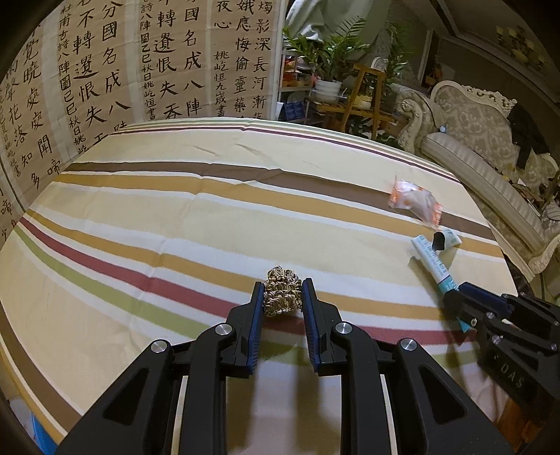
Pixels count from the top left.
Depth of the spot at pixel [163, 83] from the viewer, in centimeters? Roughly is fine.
Around 54 cm.
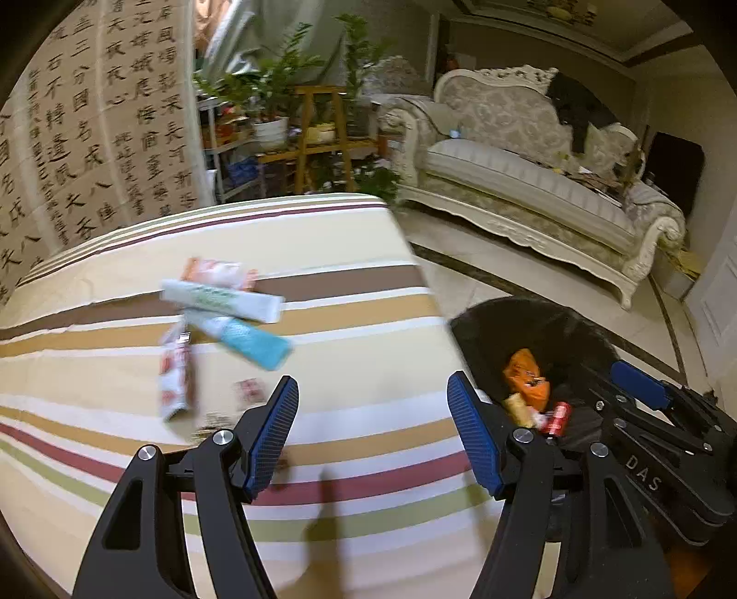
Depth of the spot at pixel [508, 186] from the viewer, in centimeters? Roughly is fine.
Around 120 cm.
